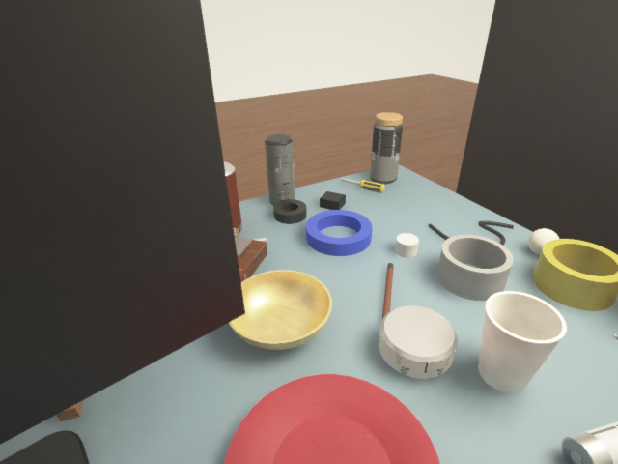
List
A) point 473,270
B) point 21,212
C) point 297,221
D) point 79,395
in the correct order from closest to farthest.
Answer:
1. point 21,212
2. point 79,395
3. point 473,270
4. point 297,221

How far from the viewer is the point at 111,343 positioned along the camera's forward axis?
264 mm

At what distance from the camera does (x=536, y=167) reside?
34.94 inches

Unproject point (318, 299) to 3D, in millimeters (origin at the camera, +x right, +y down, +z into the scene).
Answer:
(12, 88, 497)

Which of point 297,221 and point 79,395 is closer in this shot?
point 79,395

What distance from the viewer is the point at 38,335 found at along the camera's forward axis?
0.229 meters

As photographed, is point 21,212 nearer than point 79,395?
Yes

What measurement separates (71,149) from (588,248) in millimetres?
629

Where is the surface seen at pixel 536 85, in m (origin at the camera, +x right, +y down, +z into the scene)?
(0.502, -0.323, 0.838)

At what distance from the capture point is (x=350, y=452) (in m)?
0.346

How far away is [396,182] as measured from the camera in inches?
33.48

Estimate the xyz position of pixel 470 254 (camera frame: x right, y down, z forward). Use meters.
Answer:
(0.247, 0.035, 0.580)

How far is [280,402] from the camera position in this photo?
15.00 inches

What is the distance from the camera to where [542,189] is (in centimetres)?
88.9

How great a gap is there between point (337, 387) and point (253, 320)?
14.6 cm

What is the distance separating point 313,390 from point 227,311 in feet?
0.458

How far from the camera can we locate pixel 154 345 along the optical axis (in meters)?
0.288

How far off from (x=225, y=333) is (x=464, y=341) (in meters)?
0.294

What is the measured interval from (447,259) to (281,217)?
30.6 cm

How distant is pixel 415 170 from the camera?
282.6cm

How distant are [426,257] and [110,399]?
467 millimetres

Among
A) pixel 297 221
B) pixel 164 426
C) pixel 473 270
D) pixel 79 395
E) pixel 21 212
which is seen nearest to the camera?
pixel 21 212

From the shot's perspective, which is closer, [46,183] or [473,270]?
[46,183]
